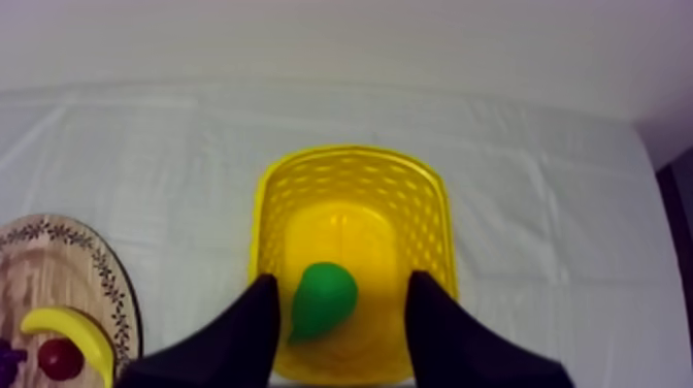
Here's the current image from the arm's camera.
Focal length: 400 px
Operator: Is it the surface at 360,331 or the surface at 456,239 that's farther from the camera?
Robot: the surface at 456,239
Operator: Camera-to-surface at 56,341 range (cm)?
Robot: about 32.6 cm
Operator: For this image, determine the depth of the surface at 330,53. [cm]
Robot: about 51.2 cm
